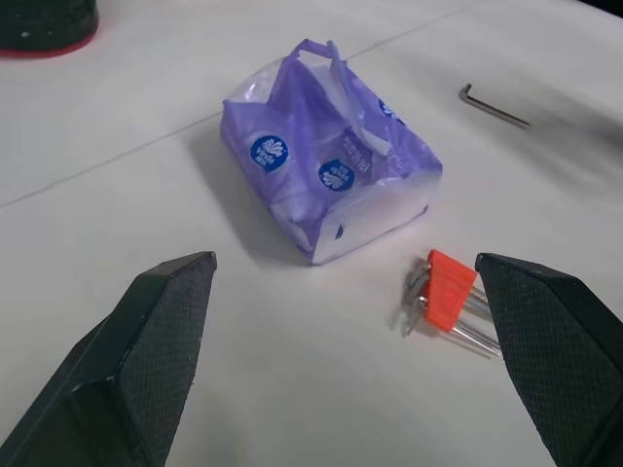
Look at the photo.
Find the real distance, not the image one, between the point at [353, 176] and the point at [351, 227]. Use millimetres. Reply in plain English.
The distance from the point at [353, 176] to the point at [351, 227] is 29 mm.
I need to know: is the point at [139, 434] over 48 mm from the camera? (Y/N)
Y
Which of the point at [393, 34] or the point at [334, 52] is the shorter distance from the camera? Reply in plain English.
Between the point at [393, 34] and the point at [334, 52], the lens is nearest to the point at [334, 52].
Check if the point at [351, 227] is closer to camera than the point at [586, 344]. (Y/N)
N
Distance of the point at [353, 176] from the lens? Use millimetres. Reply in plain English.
The scene depth at the point at [353, 176] is 212 mm.
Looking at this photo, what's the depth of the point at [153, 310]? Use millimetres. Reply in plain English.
Judging by eye, the point at [153, 310] is 67 mm from the camera.
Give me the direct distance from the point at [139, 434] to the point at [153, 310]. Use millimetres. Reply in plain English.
The distance of the point at [139, 434] from the point at [153, 310] is about 20 mm.
